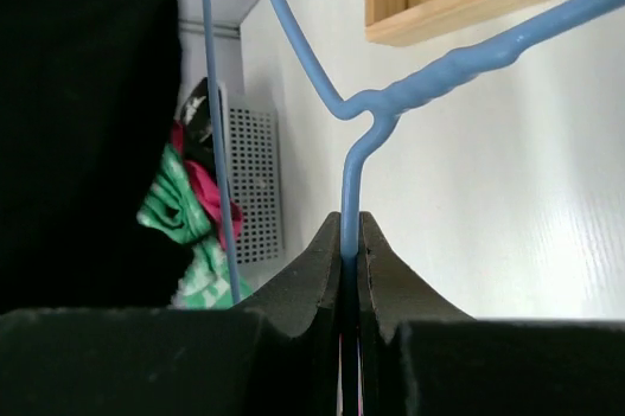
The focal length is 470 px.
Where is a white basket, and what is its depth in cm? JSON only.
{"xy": [250, 134], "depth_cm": 77.0}
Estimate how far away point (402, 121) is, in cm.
52.7
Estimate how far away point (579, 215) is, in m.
0.35
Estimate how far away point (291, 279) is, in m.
0.09
